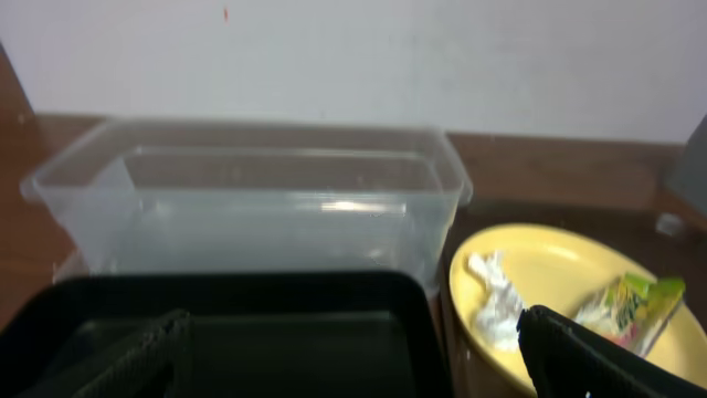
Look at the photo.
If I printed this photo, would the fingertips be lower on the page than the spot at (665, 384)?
No.
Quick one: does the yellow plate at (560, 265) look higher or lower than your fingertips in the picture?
In the picture, the yellow plate at (560, 265) appears higher than the fingertips.
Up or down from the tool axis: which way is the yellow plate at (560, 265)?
In the tool frame, pointing straight at the yellow plate at (560, 265) requires the gripper to move down.
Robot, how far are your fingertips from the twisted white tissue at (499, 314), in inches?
Around 8 inches to the twisted white tissue at (499, 314).
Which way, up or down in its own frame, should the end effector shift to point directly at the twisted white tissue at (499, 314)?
For pointing at the twisted white tissue at (499, 314), the required vertical shift in the tool frame is down.
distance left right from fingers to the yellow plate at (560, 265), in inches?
For the yellow plate at (560, 265): 8 inches to the right.
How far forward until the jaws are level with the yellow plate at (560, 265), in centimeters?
Something like 21 centimeters.
